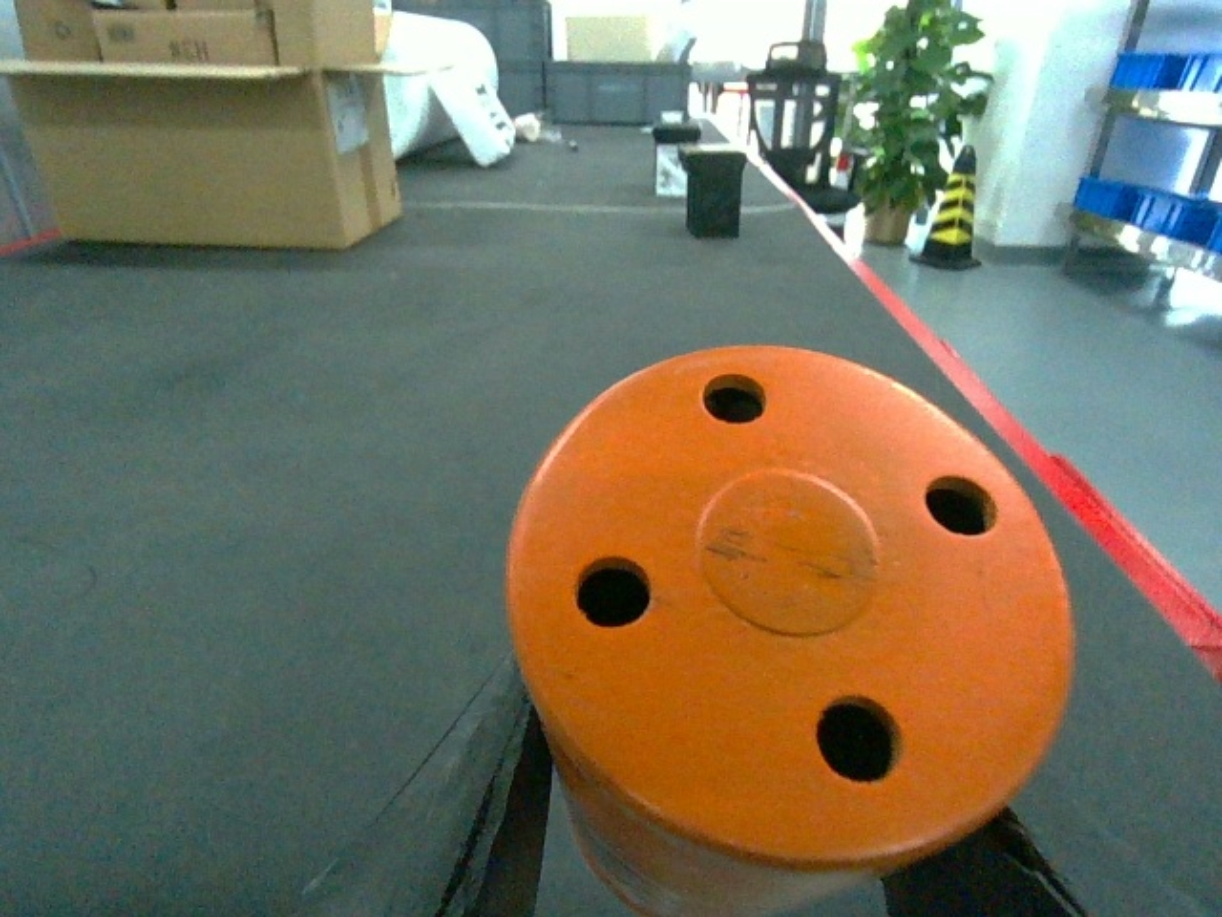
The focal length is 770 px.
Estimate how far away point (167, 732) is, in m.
0.368
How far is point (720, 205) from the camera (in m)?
1.238
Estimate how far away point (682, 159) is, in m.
1.250
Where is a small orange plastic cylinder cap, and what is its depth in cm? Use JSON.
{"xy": [791, 625], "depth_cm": 6.3}
